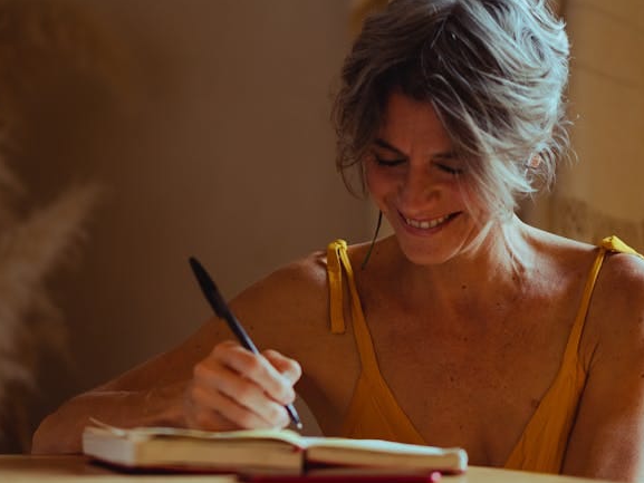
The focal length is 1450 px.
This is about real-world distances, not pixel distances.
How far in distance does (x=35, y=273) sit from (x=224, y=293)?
1.40 feet

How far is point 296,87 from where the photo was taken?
273cm

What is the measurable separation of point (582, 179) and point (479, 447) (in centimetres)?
66

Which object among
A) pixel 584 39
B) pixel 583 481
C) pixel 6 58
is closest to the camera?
pixel 583 481

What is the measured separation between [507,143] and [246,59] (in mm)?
1262

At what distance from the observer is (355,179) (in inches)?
103

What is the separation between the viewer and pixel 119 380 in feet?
5.37

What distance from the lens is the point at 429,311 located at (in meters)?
1.74

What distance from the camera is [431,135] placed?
1590 millimetres

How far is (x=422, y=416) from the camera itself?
1.68m

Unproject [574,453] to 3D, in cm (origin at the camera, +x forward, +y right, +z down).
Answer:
(158, 27, 23)

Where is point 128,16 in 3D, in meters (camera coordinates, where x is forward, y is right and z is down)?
(2.92, -0.39, -0.46)

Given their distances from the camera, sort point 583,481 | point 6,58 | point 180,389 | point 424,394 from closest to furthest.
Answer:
point 583,481 → point 180,389 → point 424,394 → point 6,58

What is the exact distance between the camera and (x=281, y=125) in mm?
2747

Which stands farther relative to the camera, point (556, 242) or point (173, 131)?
point (173, 131)

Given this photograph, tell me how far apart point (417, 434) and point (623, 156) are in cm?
75

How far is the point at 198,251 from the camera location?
285 cm

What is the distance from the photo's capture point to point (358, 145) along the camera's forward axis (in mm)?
1643

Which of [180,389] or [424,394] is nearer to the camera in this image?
[180,389]

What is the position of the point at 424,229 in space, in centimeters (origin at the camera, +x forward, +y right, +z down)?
(162, 11, -1)

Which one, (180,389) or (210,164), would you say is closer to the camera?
(180,389)

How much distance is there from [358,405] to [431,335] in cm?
12

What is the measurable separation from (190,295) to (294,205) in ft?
0.98
